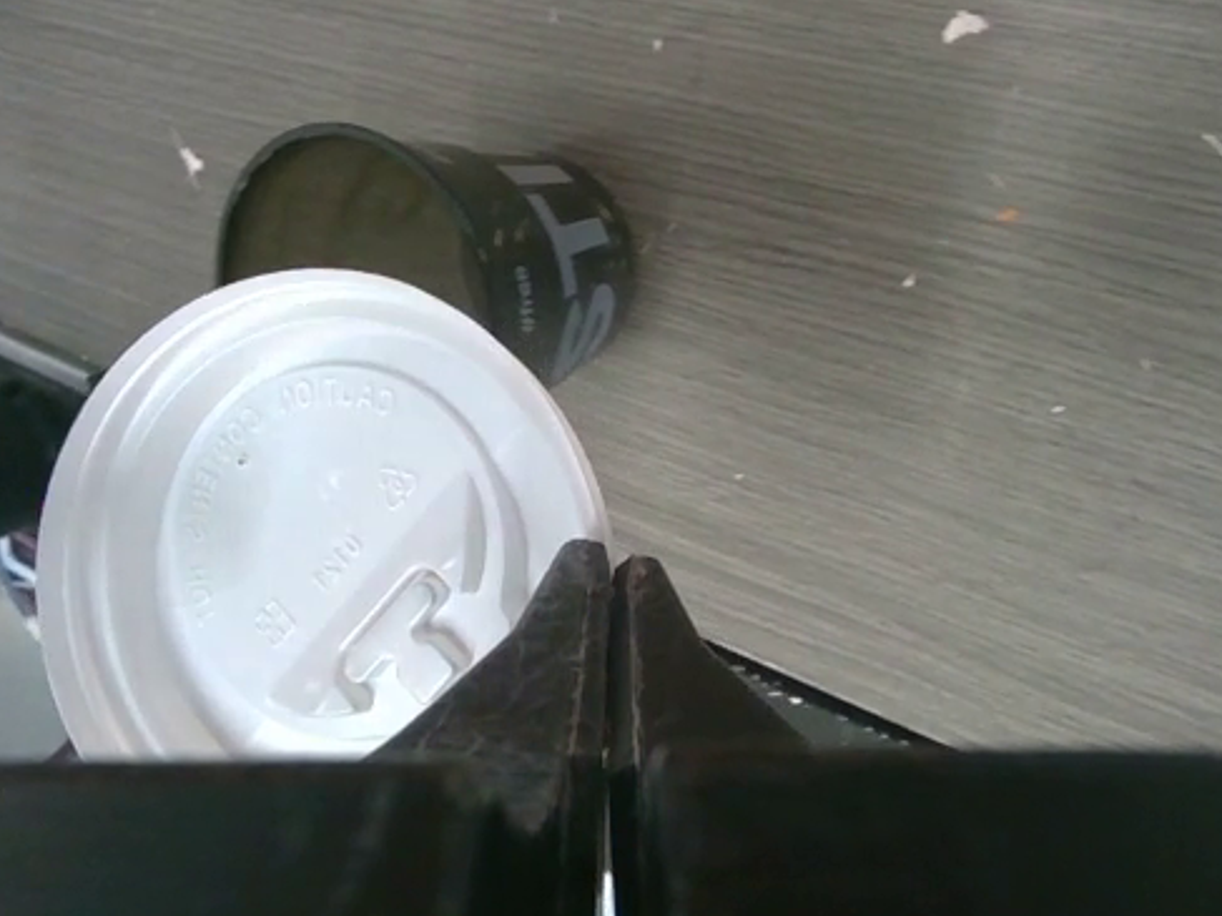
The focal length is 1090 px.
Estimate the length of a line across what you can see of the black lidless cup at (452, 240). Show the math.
Actual size ~ 10.5 cm
Edge pixels: (241, 176), (630, 295)
Size in the image = sqrt((630 - 241)**2 + (295 - 176)**2) = 407 px
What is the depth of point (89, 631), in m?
0.165
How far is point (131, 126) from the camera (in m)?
0.410
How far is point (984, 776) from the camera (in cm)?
3.4
